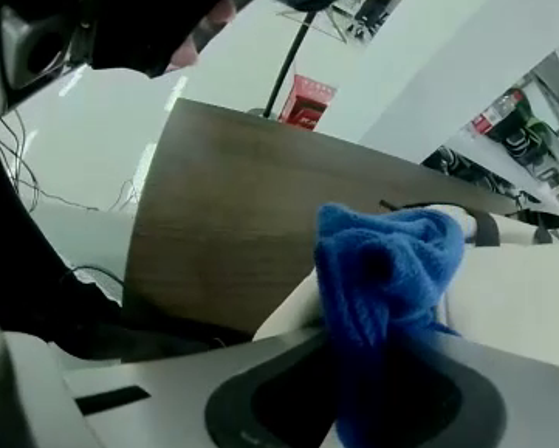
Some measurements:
Prompt: Camera distance of the spot at (412, 81)? Use cm. Use a full sentence.
Response: The camera sees the spot at (412, 81) at a depth of 31.8 cm.

Prompt: Tell me the distance from the viewpoint to the spot at (338, 112). Use cm. Use a full sentence.
Response: Seen from the camera, the spot at (338, 112) lies at a depth of 57.8 cm.

Prompt: Estimate the camera's range to the spot at (197, 174). Use cm. Use a full sentence.
Response: The range from the camera to the spot at (197, 174) is 21.1 cm.

Prompt: Pick the nearer of the spot at (438, 281) and the spot at (209, 292). Use a full sentence.
Response: The nearer to the camera, of the spot at (438, 281) and the spot at (209, 292), is the spot at (438, 281).

Prompt: Give me the depth of the spot at (171, 236). Use cm. Use a full sentence.
Response: The distance from the camera to the spot at (171, 236) is 18.5 cm.

Prompt: Along the viewing direction, how far away is the spot at (212, 292)? Use cm. Tell me briefly.
Response: The depth at the spot at (212, 292) is 17.6 cm.

Prompt: If you measured straight from the spot at (438, 281) to the spot at (209, 292) with a ruler, what would you get? Use cm. Use a full sentence.
Response: From the spot at (438, 281) to the spot at (209, 292) it is 15.3 cm.

Prompt: In three-dimensional space, how far apart are the spot at (197, 174) and the spot at (338, 112)? Use cm. Use a full sentence.
Response: Taking depth into account, the spot at (197, 174) and the spot at (338, 112) are 50.0 cm apart.

